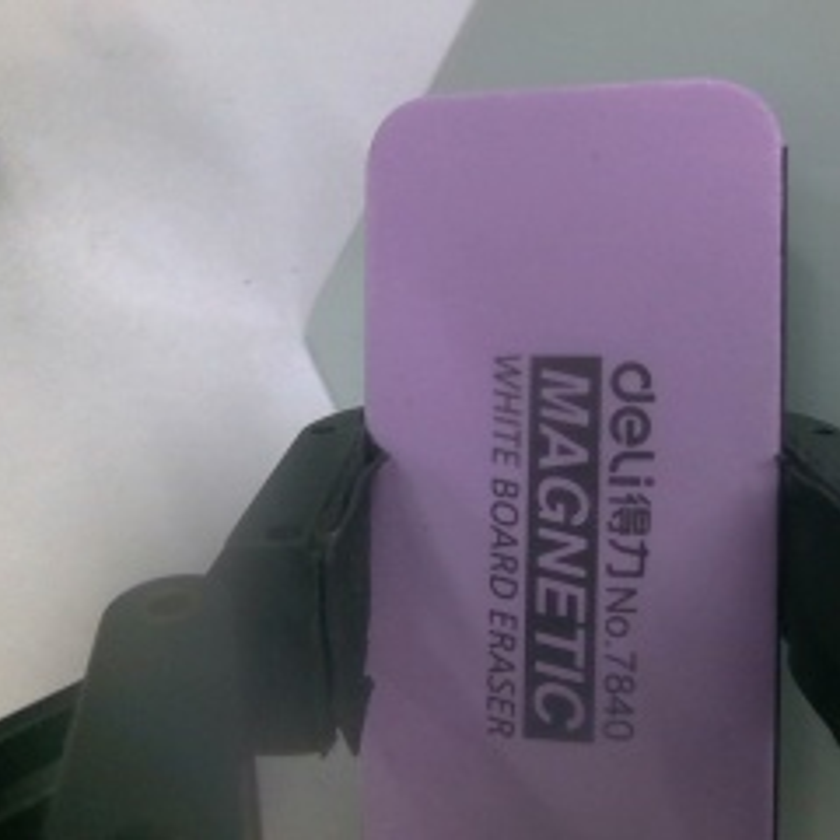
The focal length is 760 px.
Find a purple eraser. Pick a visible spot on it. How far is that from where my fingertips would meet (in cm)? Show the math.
Where the fingertips would meet: at (556, 463), depth ≈ 11.2 cm
Purple eraser: at (575, 204), depth ≈ 8.1 cm
Ahead = object depth − fingertip depth = 8.1 − 11.2 = -3.1 cm
Right of the fingertips ≈ 0.0 cm
Down from the fingertips ≈ -2.9 cm
Total distance = √(ahead² + right² + down²) = √((-3.1)² + 0.0² + (-2.9)²) = 4.2 cm
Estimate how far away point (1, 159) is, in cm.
22.4
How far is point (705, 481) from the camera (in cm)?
7.7
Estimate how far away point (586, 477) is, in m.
0.078
